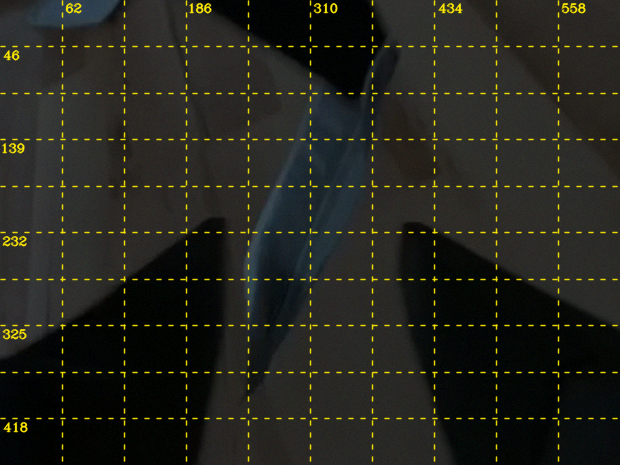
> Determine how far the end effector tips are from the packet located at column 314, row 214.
2.5 cm.
